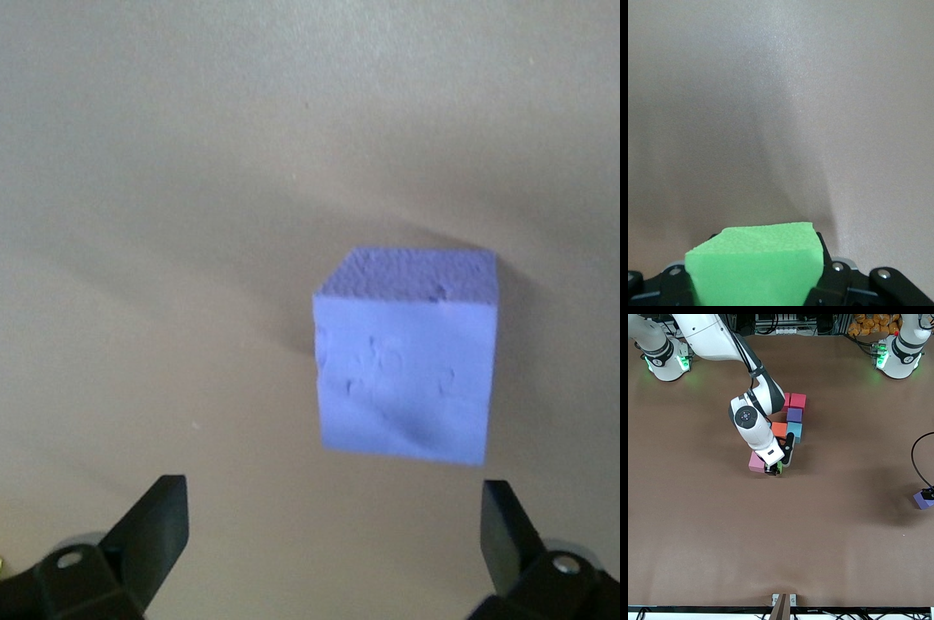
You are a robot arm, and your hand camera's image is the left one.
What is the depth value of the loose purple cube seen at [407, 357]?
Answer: Estimated at 16.4 cm.
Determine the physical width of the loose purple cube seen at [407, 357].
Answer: 5.9 cm, roughly.
